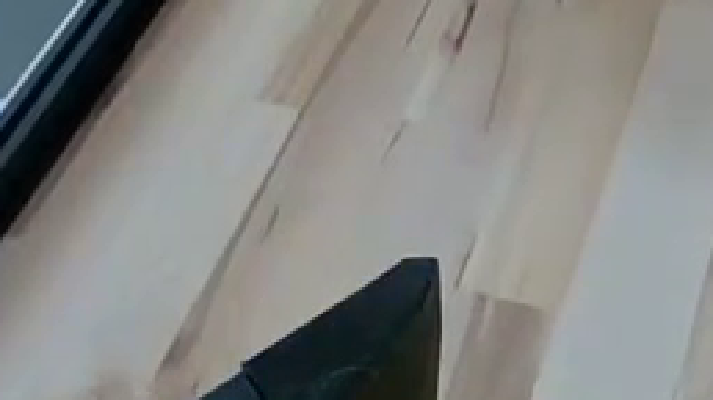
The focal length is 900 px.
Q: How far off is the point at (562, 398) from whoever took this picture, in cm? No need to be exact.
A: Estimated at 29 cm.
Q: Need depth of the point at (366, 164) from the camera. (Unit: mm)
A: Estimated at 356 mm.
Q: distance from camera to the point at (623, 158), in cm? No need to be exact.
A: Close to 32 cm.
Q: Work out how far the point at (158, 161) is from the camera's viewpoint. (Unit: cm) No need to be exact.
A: Around 39 cm.
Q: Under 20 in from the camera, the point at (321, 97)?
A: yes
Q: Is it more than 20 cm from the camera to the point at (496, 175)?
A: yes
